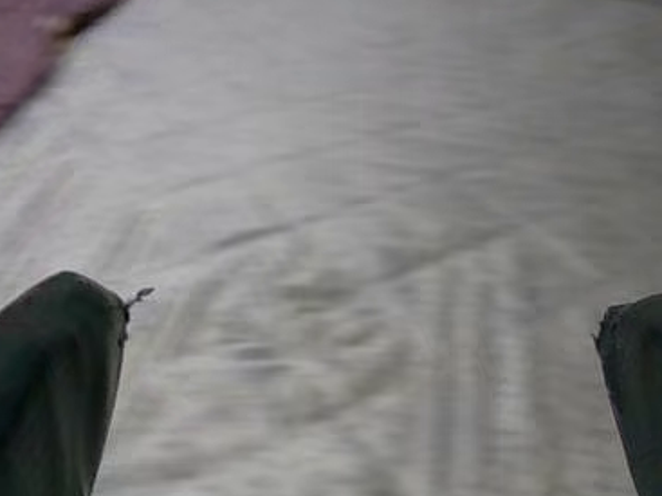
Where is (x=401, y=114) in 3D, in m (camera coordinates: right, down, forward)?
(0.079, -0.148, 0.836)

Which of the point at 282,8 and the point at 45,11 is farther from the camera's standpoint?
the point at 282,8

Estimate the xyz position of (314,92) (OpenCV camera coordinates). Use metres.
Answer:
(-0.019, -0.175, 0.848)

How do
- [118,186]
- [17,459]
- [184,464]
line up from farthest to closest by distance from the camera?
1. [118,186]
2. [184,464]
3. [17,459]

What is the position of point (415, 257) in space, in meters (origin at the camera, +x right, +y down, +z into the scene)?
(0.072, 0.009, 0.631)

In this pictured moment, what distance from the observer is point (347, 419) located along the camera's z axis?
0.483 metres

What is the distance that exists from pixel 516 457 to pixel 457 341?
106 mm

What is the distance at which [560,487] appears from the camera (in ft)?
1.515

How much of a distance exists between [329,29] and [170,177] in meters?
0.410

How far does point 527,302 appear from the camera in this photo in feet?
1.982

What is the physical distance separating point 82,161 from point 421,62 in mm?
459

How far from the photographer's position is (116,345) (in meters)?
0.094

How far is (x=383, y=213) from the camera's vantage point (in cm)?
67.7

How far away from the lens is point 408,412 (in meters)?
0.495

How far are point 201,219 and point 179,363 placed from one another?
0.554ft

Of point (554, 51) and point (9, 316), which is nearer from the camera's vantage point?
point (9, 316)

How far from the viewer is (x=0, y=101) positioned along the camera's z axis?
72.6 cm

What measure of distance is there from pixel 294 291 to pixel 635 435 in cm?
48.8

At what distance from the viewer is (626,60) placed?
1.035 metres

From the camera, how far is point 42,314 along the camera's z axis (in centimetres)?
7.8

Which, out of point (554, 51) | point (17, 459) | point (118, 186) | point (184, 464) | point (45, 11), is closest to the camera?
point (17, 459)

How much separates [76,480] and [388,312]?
0.496 metres

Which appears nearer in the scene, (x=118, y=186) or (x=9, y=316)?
(x=9, y=316)
